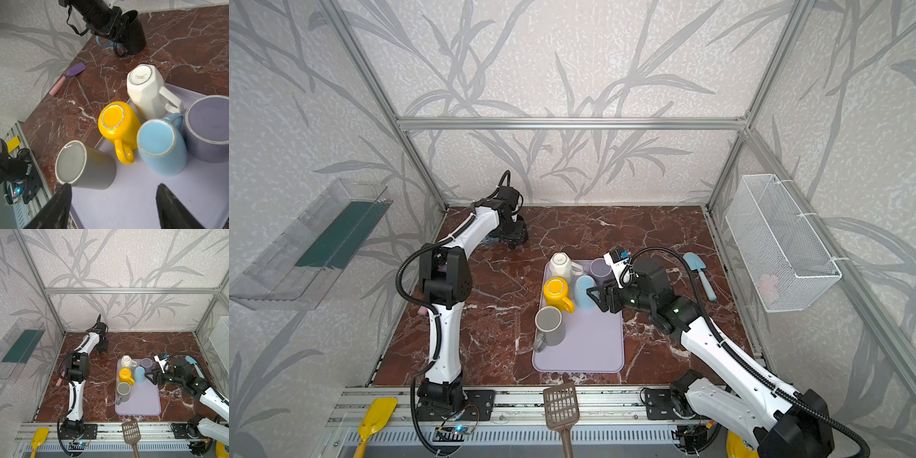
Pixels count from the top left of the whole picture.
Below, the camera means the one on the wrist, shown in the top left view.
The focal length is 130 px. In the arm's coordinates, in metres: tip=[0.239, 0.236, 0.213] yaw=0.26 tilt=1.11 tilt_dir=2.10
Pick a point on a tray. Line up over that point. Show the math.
Tray: at (201, 188)
Going straight down, the gripper lands at: (160, 197)
Gap right in the image ≈ 0.072 m
Gap up in the image ≈ 0.011 m
Image right, in the arm's axes = (cos(yaw), sin(yaw)) = (cos(0.26), sin(0.26)) = (0.966, 0.257)
Image up, in the arm's axes = (-sin(yaw), cos(yaw)) = (-0.257, 0.966)
Move = gap right * image right + gap up * image up = 0.072 * (0.966, 0.257) + 0.011 * (-0.257, 0.966) = (0.067, 0.029) m
New position = tip + move = (0.239, 0.236) + (0.067, 0.029) = (0.306, 0.265) m
Distance to move = sqrt(0.067^2 + 0.029^2) = 0.073 m
Lined up before moving (within 0.02 m)? 0.073 >= 0.02, so no
